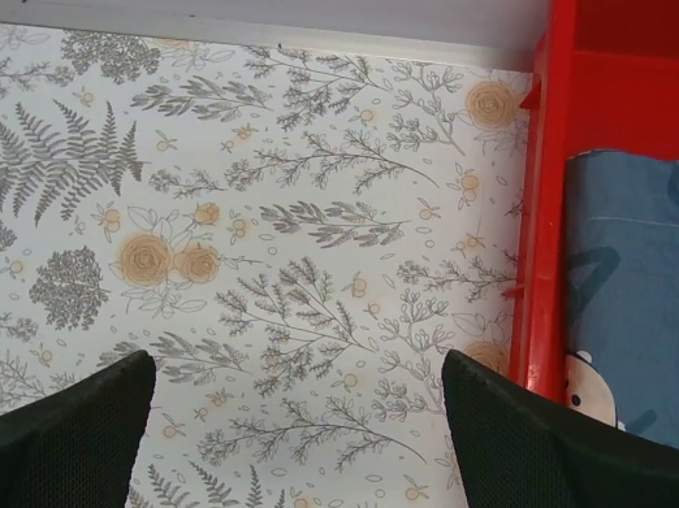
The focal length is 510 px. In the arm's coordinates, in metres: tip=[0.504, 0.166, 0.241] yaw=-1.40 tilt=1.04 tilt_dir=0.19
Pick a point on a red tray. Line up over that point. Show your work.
Red tray: pixel (626, 56)
Where the gripper would land: (309, 372)
Offset right in the image ~ 0.242 m
Offset up in the image ~ 0.239 m
Image right, in the arm's axes = (cos(yaw), sin(yaw)) = (cos(-1.40), sin(-1.40)) = (0.170, -0.985)
Image up, in the arm's axes = (-sin(yaw), cos(yaw)) = (0.985, 0.170)
Move = offset right * image right + offset up * image up = 0.242 * (0.170, -0.985) + 0.239 * (0.985, 0.170) = (0.277, -0.198) m
Target = tip + move = (0.504, 0.166) + (0.277, -0.198) = (0.781, -0.032) m
Distance to move = sqrt(0.277**2 + (-0.198)**2) = 0.340 m
Lined up to begin with (within 0.02 m)? 0.340 >= 0.02, so no
